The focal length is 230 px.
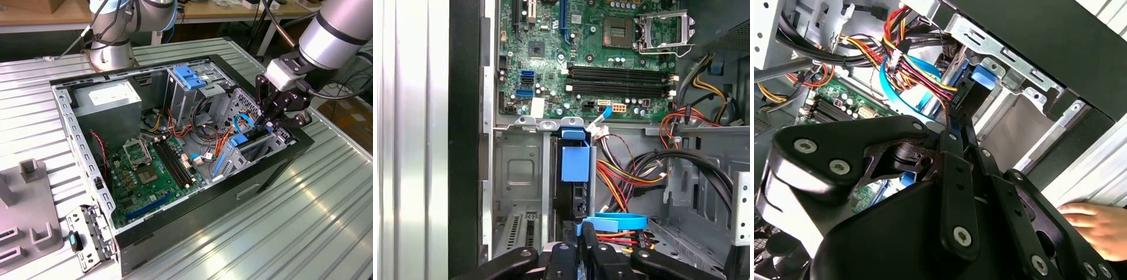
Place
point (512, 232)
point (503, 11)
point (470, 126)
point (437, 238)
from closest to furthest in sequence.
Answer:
point (470, 126), point (512, 232), point (503, 11), point (437, 238)

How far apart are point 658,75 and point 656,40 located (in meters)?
0.048

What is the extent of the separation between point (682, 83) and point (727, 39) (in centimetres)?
7.5

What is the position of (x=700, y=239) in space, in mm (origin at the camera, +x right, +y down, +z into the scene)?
(162, 114, 271)

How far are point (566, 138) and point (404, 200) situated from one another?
10.66 inches

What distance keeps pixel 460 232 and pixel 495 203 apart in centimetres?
16.6

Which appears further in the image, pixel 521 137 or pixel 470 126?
pixel 521 137

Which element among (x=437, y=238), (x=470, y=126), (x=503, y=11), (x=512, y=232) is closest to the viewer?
(x=470, y=126)

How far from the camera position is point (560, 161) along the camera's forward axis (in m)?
0.172

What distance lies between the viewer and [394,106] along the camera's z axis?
30.1cm

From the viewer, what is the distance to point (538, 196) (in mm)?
322

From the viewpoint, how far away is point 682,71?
33.4cm

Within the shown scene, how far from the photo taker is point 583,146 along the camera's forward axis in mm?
177

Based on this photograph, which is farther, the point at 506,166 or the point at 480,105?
the point at 506,166

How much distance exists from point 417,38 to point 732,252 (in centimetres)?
42.8

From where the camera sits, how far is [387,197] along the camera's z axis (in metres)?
0.304

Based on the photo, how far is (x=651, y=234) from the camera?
0.297m

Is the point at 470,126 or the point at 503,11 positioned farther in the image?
the point at 503,11

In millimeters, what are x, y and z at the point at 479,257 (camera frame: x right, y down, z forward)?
(-57, 77, 153)

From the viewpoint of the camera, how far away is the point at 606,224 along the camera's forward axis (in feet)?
0.586

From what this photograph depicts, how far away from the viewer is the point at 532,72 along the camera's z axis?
293 millimetres

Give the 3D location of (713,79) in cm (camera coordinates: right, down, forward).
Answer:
(22.4, -9.6, 34.1)

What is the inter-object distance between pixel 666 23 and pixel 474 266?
14.22 inches
